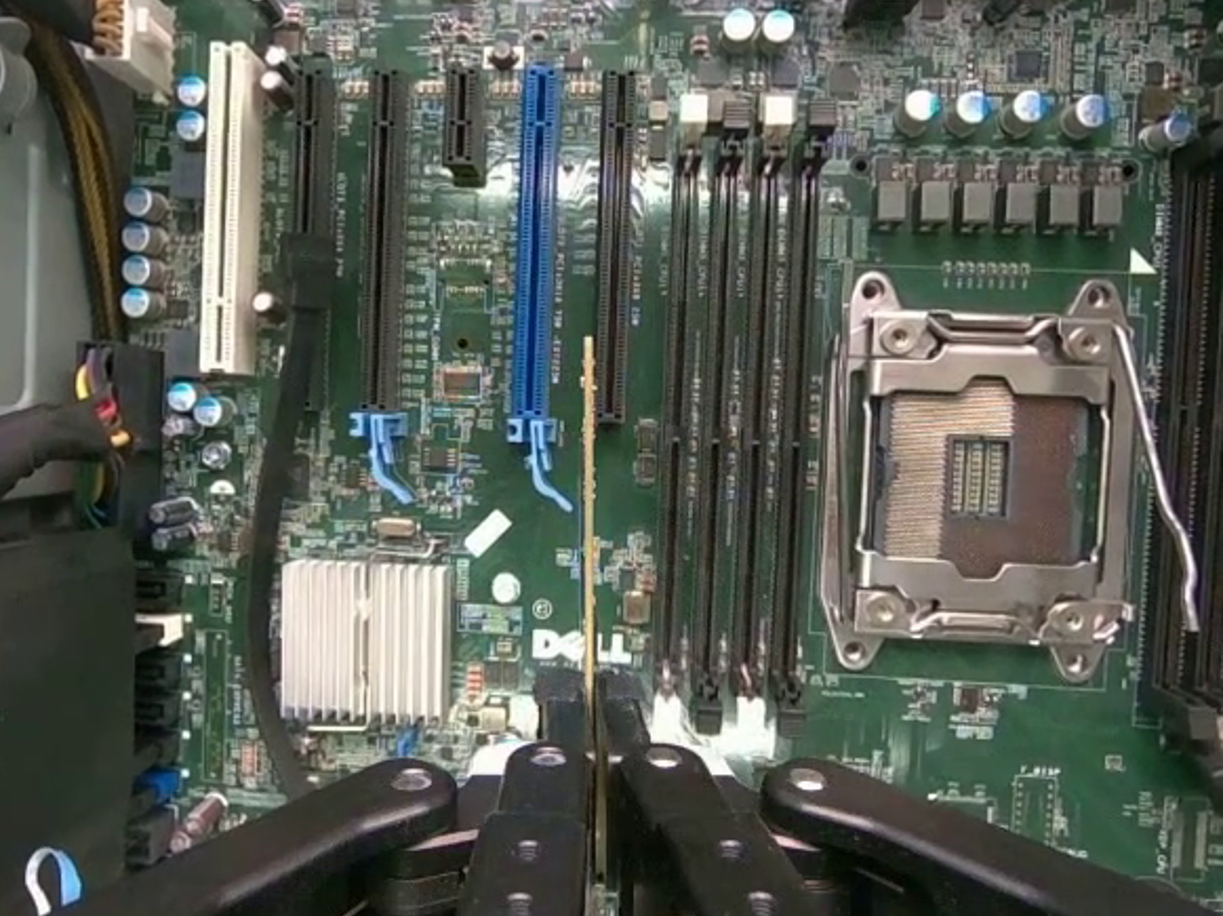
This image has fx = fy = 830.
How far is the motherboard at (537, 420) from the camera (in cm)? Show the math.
True size ≈ 26.6 cm
Endpoints: (167, 420), (1198, 420)
Size in the image = 1198 - 167 = 1031 px
Depth = focal length * true size / size in the image = 830 * 26.6 / 1031 = 21.4 cm
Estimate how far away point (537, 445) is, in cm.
20.9
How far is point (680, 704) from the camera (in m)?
0.212
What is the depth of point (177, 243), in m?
0.229
